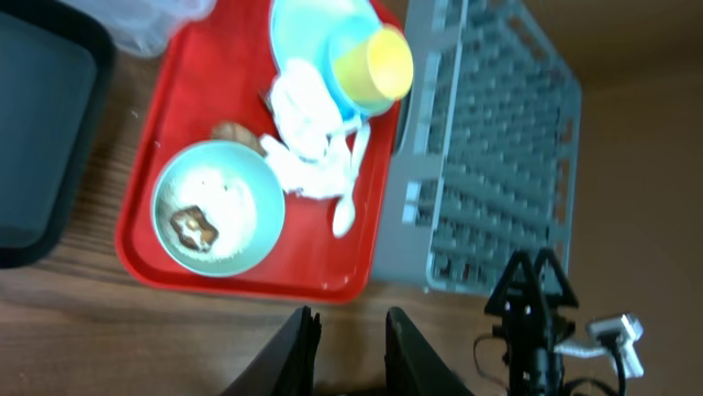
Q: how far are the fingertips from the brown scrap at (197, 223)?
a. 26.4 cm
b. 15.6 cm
a. 26.4 cm
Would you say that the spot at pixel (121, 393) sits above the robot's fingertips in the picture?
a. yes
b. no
b. no
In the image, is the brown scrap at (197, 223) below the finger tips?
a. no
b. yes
a. no
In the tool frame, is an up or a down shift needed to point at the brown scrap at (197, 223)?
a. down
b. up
a. down
